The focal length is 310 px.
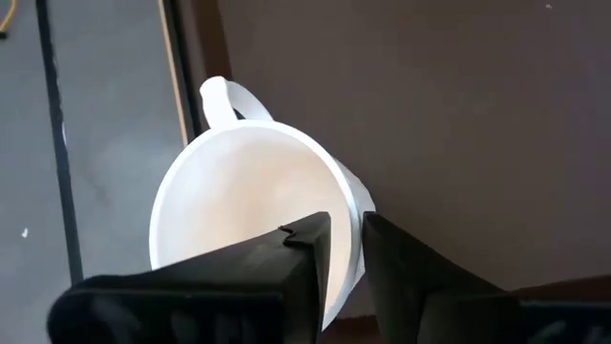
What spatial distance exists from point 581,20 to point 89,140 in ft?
5.334

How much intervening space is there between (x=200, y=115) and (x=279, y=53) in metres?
0.073

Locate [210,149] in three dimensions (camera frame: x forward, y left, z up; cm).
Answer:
(13.6, 4.3, 1.1)

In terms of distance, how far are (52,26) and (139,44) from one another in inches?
22.10

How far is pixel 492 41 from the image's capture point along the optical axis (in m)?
0.190

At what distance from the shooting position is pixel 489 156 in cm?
18.3

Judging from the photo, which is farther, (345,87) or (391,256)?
(345,87)

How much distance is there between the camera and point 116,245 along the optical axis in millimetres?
1250

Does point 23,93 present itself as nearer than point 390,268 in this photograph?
No

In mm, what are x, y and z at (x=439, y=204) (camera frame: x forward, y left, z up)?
(186, -79, -18)

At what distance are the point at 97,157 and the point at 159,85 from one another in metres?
0.418

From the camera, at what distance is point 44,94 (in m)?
1.459

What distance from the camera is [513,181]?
177mm

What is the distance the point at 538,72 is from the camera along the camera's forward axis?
0.594 feet

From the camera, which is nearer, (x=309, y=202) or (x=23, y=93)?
(x=309, y=202)

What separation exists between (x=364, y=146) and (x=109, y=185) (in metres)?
1.399

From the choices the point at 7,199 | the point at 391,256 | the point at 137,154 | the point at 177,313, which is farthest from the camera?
the point at 7,199

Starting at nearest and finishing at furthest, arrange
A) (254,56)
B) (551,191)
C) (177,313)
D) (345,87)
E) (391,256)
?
1. (177,313)
2. (391,256)
3. (551,191)
4. (345,87)
5. (254,56)

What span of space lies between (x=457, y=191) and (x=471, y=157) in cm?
2.2

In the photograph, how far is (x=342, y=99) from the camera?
21.1 cm

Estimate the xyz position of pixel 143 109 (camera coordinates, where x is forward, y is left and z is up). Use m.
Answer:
(1.291, 0.692, 0.276)

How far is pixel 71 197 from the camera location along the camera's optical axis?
1.341 metres

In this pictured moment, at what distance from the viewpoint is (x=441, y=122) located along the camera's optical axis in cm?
19.2
